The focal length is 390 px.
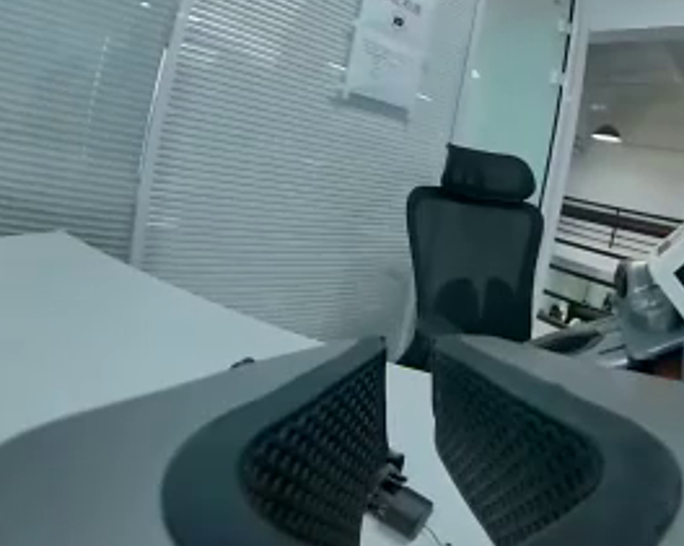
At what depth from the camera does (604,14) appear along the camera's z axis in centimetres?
162.2

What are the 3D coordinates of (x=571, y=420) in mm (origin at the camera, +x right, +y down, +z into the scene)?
(42, 31, 69)

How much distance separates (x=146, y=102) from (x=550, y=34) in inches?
79.09

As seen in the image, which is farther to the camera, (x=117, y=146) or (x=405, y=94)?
(x=405, y=94)

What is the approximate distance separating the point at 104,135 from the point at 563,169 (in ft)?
7.225

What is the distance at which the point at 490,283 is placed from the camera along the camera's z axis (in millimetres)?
1139

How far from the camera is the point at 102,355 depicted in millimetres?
497

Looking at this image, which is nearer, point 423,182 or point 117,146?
point 117,146

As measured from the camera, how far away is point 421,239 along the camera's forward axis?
3.487 ft

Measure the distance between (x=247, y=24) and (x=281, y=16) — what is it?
0.345 ft

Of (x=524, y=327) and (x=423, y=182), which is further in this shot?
(x=423, y=182)

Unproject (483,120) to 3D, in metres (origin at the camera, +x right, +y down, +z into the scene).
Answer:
(0.625, -0.659, 1.560)

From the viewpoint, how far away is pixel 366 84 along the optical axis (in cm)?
116.1

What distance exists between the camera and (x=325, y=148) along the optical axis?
1177 mm

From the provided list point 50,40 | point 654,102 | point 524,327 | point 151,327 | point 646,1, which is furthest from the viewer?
point 654,102

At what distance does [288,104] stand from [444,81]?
654 millimetres

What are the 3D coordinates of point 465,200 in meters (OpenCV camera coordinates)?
(0.363, -0.205, 1.110)

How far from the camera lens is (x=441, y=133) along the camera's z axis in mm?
1407

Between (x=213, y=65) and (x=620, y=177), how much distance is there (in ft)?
13.927

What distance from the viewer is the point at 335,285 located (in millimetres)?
1401

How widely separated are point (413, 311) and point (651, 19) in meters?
2.038

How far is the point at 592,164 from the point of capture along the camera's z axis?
3.749 metres

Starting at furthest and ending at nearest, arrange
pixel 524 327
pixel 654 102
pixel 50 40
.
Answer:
pixel 654 102, pixel 524 327, pixel 50 40
